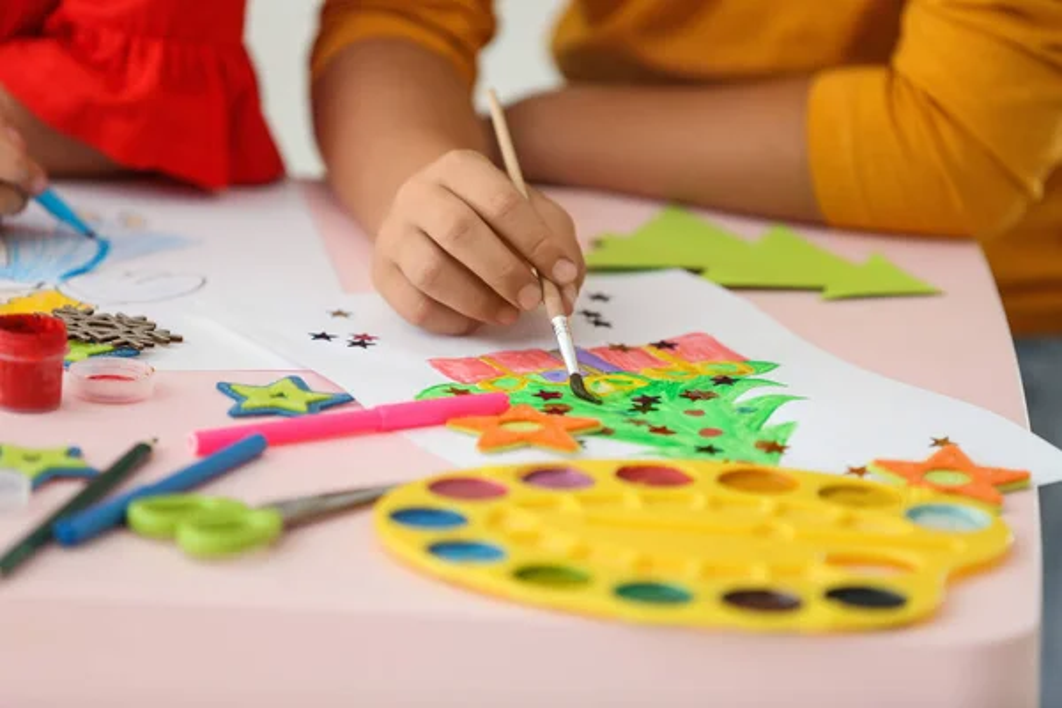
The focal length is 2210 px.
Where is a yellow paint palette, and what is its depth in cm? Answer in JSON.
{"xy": [692, 540], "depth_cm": 77.6}
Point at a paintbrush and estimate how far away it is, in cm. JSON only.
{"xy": [547, 287], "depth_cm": 99.9}
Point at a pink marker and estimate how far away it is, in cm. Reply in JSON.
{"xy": [356, 422], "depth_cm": 87.5}
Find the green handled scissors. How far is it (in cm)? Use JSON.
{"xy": [236, 517], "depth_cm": 77.6}
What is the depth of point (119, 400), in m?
0.897
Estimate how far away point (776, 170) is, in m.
1.250
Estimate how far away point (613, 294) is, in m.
1.096
